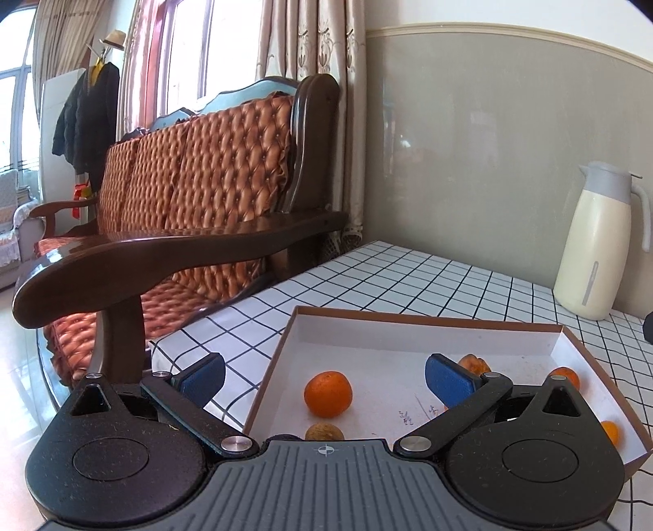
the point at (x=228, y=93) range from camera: 783 millimeters
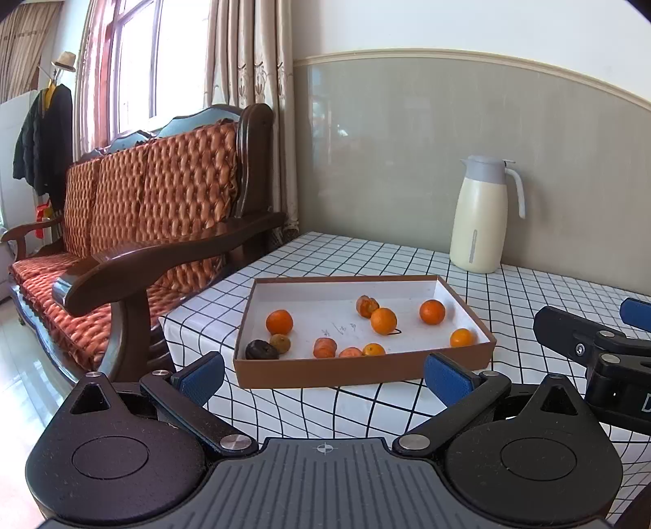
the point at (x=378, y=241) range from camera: 900 millimeters
